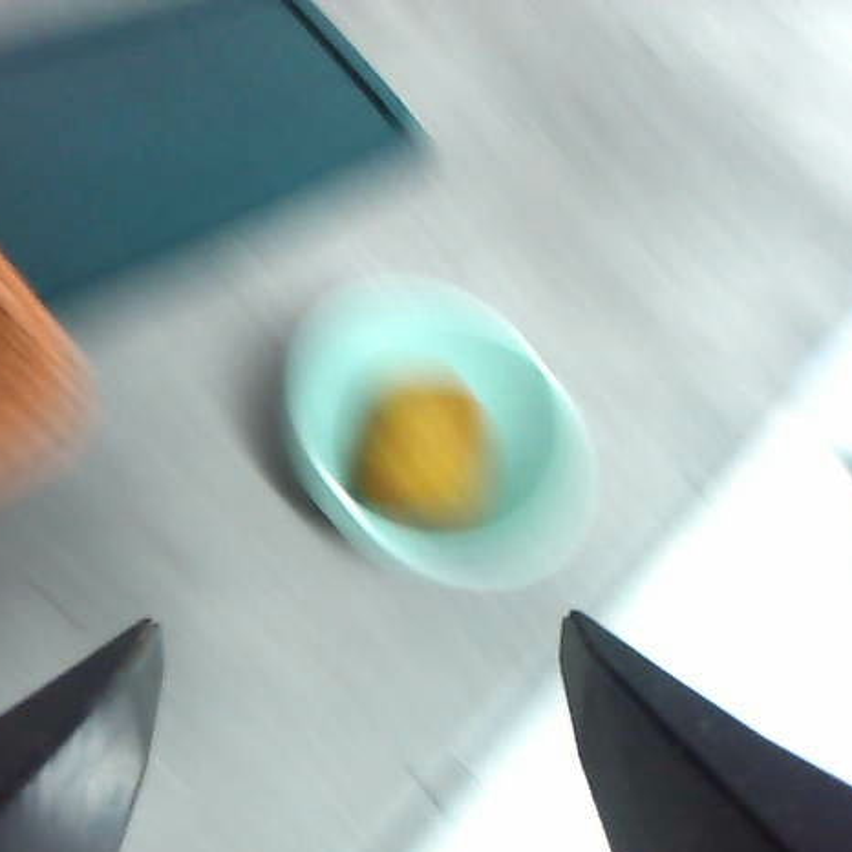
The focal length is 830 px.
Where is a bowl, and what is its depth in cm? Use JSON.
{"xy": [384, 328], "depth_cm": 38.3}
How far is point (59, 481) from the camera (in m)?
0.312
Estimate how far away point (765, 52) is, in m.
0.659
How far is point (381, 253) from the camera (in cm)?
41.9
